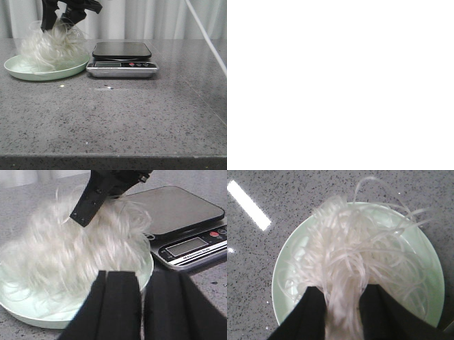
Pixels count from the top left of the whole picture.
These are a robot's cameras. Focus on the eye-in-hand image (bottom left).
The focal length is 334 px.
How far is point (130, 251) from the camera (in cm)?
36.6
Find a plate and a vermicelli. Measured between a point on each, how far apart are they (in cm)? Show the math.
Plate: pixel (40, 314), depth ≈ 34.2 cm
Vermicelli: pixel (75, 249), depth ≈ 36.1 cm
Offset across the image ≈ 7.1 cm
Depth offset = 36.1 - 34.2 = 1.9 cm
Total distance = √(offset across the image² + depth offset²) = √(7.1² + 1.9²) = 7.3 cm
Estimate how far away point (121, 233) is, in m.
0.369
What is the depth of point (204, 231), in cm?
46.0
